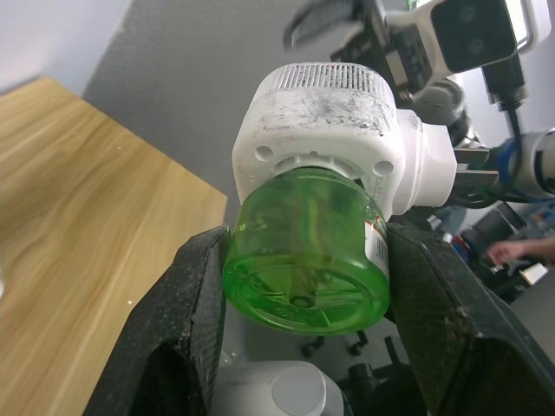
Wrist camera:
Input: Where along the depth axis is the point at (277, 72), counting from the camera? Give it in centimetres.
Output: 11.5 centimetres
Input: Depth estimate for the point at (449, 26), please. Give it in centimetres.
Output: 17.5 centimetres
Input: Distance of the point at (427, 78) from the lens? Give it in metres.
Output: 0.193 metres
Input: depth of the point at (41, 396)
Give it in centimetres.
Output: 22.2 centimetres
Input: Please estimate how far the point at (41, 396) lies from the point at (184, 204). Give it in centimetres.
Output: 26.7 centimetres
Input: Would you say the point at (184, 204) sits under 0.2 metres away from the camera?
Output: no
